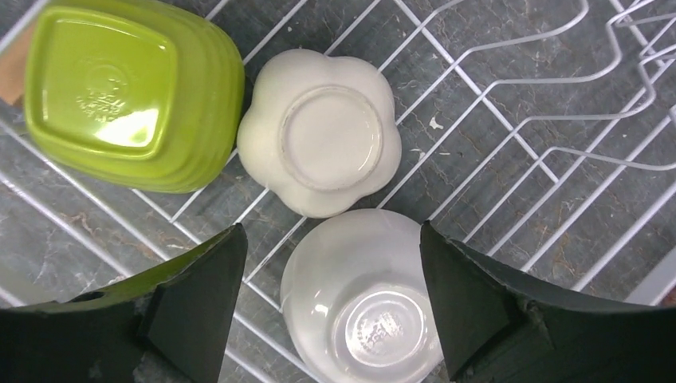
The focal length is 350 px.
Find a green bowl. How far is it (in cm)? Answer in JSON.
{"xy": [135, 73], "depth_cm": 15.0}
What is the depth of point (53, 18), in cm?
14.3
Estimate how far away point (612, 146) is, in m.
0.27
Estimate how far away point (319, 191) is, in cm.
17.8
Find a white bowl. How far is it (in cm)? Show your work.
Pixel: (317, 136)
Edges: (295, 211), (351, 57)
Size in the image = √((351 - 295)² + (211 - 57)²) = 164 px
True size ≈ 8.7 cm
Distance = focal length · true size / size in the image = 350 · 8.7 / 164 = 18.6 cm
